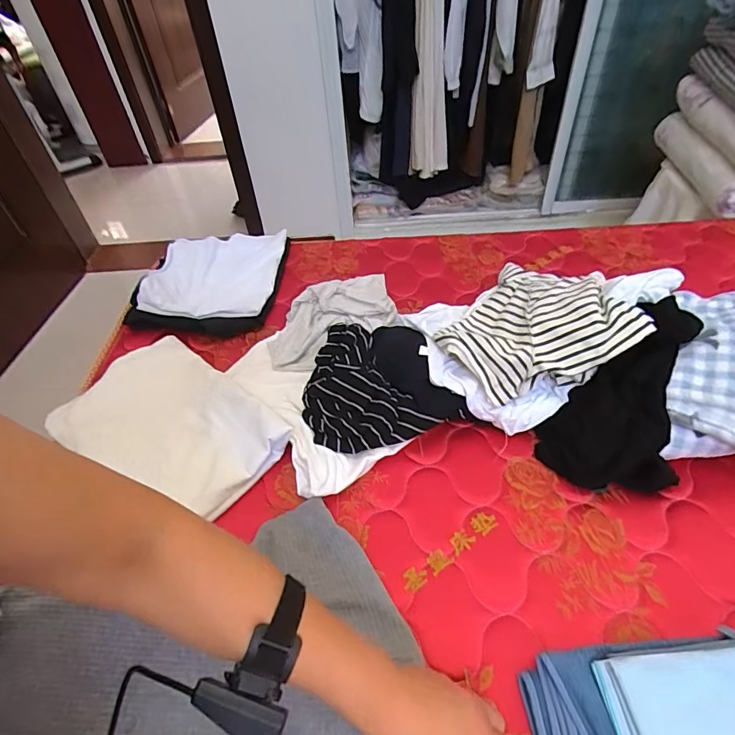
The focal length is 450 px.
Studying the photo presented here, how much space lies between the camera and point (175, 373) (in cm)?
72.9

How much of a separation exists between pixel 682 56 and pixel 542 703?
206.9 centimetres

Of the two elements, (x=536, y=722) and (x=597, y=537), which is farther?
(x=597, y=537)

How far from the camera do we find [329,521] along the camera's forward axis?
55.2 centimetres

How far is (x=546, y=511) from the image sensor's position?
1.873 ft

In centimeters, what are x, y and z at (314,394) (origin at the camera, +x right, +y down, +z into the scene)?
(-7.7, 3.9, 65.6)

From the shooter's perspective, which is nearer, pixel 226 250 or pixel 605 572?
pixel 605 572

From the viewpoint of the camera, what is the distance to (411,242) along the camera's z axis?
3.316ft

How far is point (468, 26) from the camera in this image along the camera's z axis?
5.901ft

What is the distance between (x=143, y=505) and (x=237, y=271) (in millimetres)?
693

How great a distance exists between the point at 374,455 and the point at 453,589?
19.0 centimetres

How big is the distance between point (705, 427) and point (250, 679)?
570 millimetres

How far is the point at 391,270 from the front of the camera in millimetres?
947

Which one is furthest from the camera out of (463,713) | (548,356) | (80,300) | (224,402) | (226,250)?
(80,300)

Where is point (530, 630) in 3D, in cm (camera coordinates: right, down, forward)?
(17.4, 27.9, 48.3)

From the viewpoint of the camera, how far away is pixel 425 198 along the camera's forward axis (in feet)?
6.58

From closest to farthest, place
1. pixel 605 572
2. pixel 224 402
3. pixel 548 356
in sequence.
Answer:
pixel 605 572, pixel 548 356, pixel 224 402

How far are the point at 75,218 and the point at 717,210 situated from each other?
2422 millimetres

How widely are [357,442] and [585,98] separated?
1797 millimetres

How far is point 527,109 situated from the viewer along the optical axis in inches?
70.05

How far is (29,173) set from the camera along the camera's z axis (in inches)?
69.06

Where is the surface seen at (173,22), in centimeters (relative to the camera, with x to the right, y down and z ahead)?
(-95.4, -170.1, 224.0)

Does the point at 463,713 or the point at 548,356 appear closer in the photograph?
the point at 463,713
